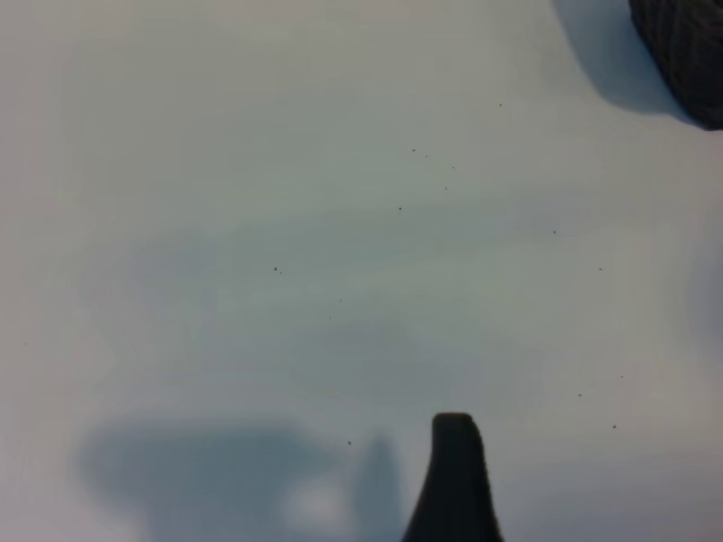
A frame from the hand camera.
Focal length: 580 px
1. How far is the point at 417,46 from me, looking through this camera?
17.5 inches
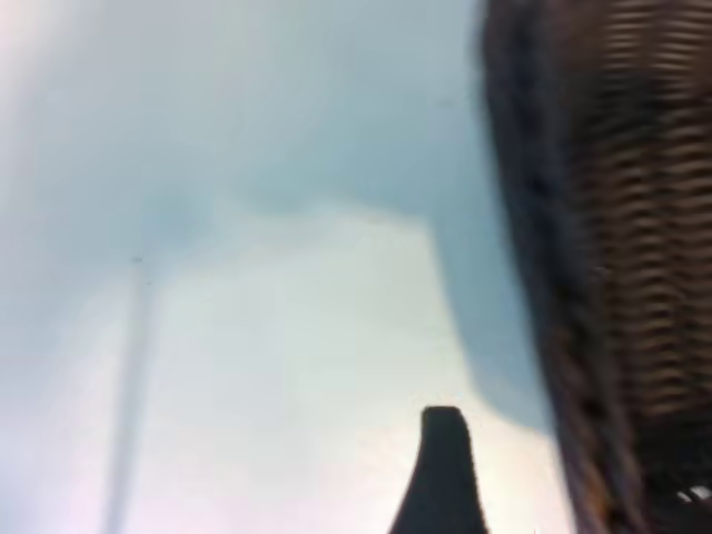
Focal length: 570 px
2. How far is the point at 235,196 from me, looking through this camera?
8.8 inches
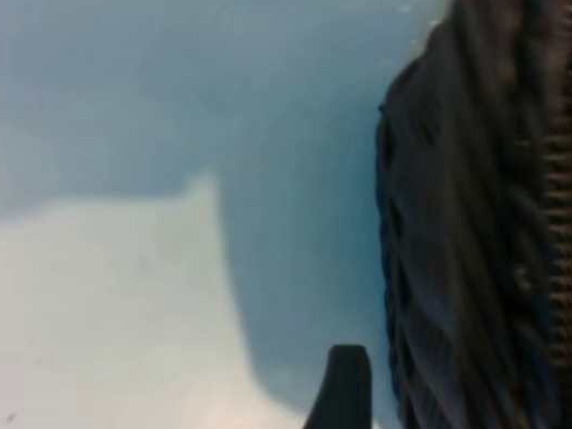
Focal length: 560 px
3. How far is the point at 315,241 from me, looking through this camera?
7.0 inches
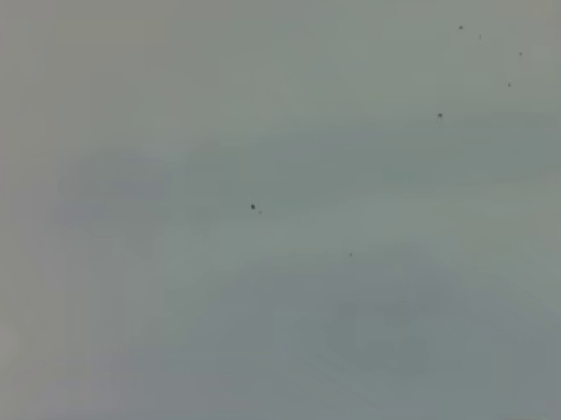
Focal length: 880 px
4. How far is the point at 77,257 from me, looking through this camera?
14.0 inches
